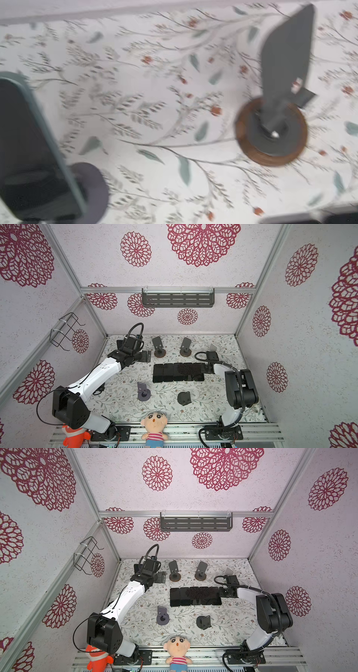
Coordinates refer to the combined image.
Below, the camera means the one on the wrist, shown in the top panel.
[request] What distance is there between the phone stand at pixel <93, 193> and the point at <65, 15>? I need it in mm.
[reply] Around 285 millimeters.
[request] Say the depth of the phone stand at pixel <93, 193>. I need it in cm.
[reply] 31.2 centimeters or so.
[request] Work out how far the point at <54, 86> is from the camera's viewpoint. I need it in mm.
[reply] About 386 millimeters.
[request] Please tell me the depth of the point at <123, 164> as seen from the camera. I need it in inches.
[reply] It's roughly 12.8 inches from the lens.
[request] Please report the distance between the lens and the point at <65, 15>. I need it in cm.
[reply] Somewhere near 44.8 centimeters.
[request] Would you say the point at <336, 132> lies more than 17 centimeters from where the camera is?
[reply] yes
